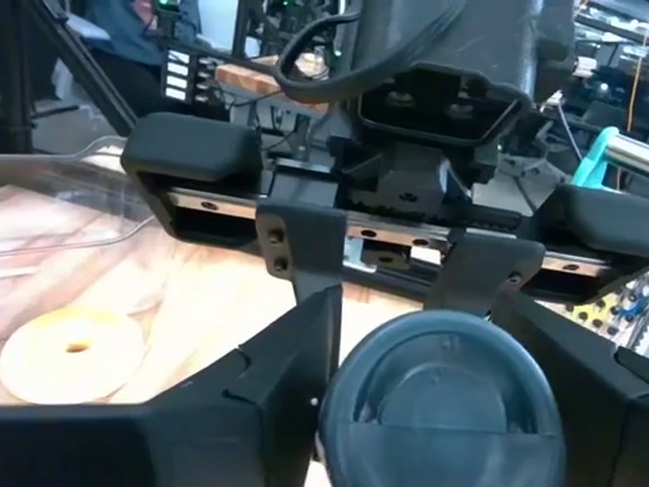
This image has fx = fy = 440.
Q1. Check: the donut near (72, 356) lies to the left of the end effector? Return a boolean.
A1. True

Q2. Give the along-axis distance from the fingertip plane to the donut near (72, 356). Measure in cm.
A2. About 15.9 centimetres

